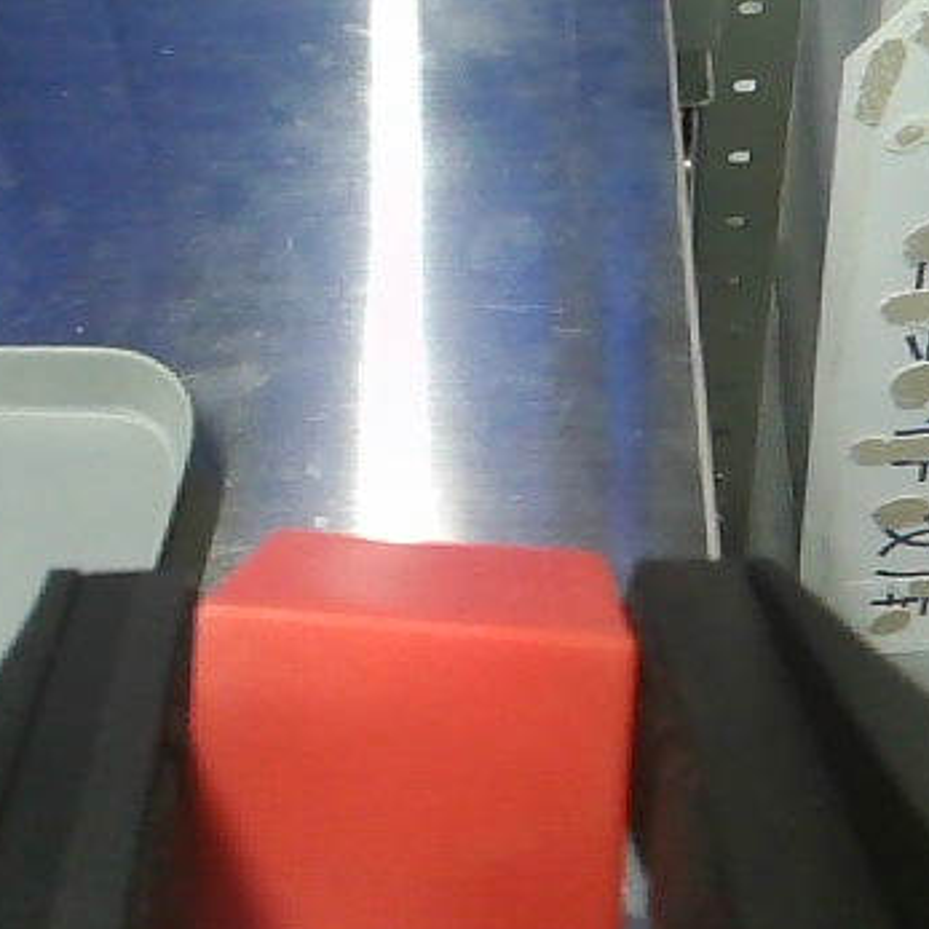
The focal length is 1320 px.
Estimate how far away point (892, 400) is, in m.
0.937
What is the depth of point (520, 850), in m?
0.098
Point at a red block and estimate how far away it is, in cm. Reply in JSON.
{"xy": [413, 721], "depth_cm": 9.7}
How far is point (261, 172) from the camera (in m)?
0.425
